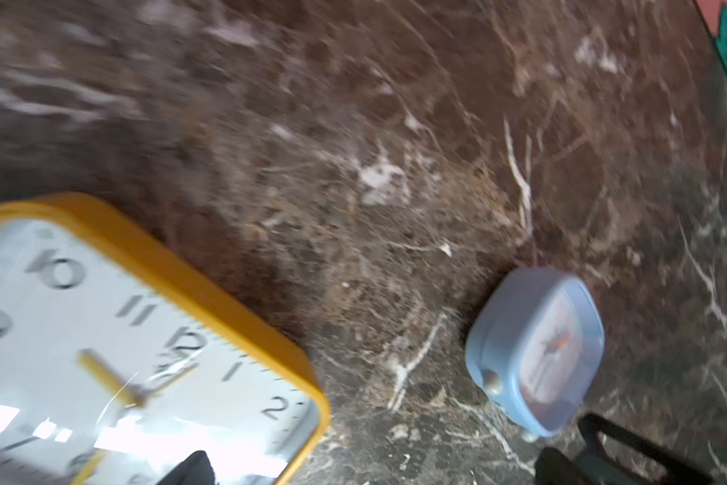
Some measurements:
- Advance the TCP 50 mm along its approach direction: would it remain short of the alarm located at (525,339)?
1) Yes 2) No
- 1
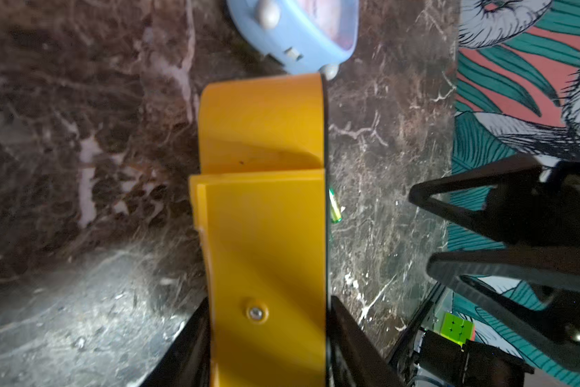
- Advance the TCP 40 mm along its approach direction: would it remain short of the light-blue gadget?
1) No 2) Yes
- 2
